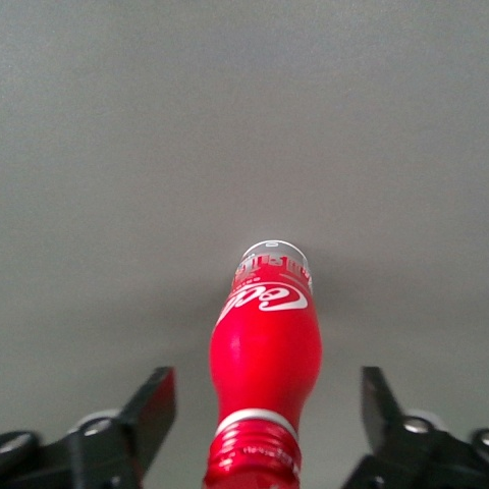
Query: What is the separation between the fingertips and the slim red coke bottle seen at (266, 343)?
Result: About 14 mm
